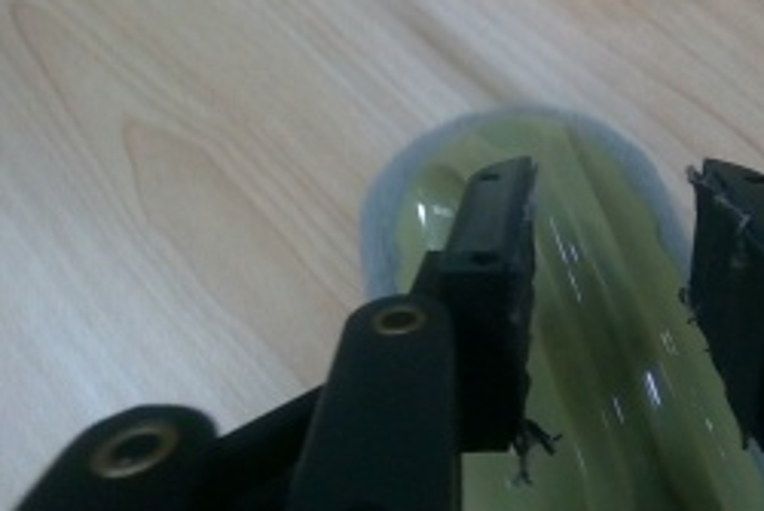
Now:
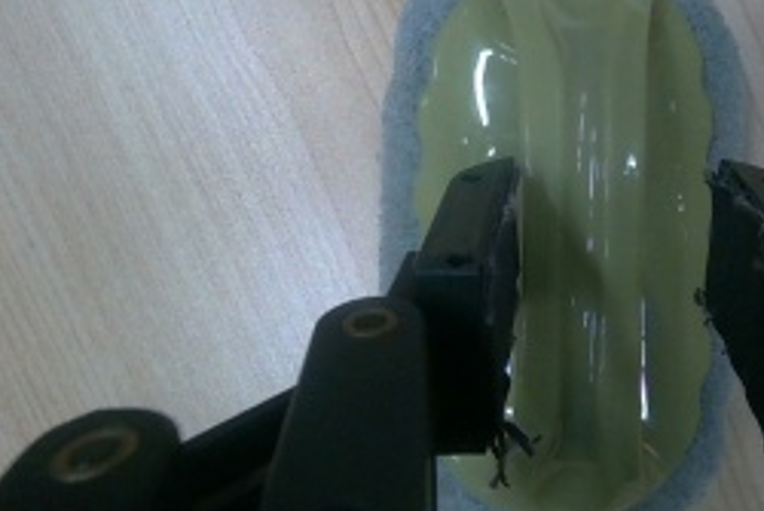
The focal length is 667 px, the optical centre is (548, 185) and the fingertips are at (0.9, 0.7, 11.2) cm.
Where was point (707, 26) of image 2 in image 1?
[614, 146]
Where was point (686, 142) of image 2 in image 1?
[637, 232]
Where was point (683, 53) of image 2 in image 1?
[605, 161]
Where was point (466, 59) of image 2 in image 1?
[426, 232]
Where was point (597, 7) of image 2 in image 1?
[524, 139]
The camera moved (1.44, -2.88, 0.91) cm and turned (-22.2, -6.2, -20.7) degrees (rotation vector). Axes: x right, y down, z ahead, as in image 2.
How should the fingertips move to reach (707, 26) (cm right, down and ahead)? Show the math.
In image 1: (614, 146)
Lens distortion: small
Corrected for the turn = (614, 146) rotated by (22.2, 6.2, 20.7) degrees = (758, -86)
Shift in y = -86 - 26 = -112 px
Pixels from centre = -86 - 185 = -271 px
Depth = (focal length * move down - pixels from centre * move ahead) / shift = (667 * (-2.88) - (-271) * 0.91) / (-112) = (-1920.96 - (-246.61)) / (-112) = -1674.35 / (-112) = 14.9 cm
Right of the camera = (x - centre x) * depth / focal length = (707 - 548) * 14.9 / 667 = 3.6 cm
Down from the camera = (y - centre y) * depth / focal length = (26 - 185) * 14.9 / 667 = -3.6 cm
From the fingertips = (right, down, depth) - fingertips = (3.6, -3.6, 14.9) - (0.9, 0.7, 11.2) = (2.7, -4.3, 3.7) cm
If I closed now, would that point be between the fingertips? no
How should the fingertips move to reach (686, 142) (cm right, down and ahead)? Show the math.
In image 1: (637, 232)
Lens distortion: small
Corrected for the turn = (637, 232) rotated by (22.2, 6.2, 20.7) degrees = (741, 15)
Shift in y = 15 - 142 = -127 px
Pixels from centre = 15 - 185 = -170 px
Depth = (focal length * move down - pixels from centre * move ahead) / shift = (667 * (-2.88) - (-170) * 0.91) / (-127) = (-1920.96 - (-154.7)) / (-127) = -1766.26 / (-127) = 13.9 cm
Right of the camera = (x - centre x) * depth / focal length = (686 - 548) * 13.9 / 667 = 2.9 cm
Down from the camera = (y - centre y) * depth / focal length = (142 - 185) * 13.9 / 667 = -0.9 cm
From the fingertips = (right, down, depth) - fingertips = (2.9, -0.9, 13.9) - (0.9, 0.7, 11.2) = (2.0, -1.6, 2.7) cm
If I closed now, would that point be between the fingertips? no
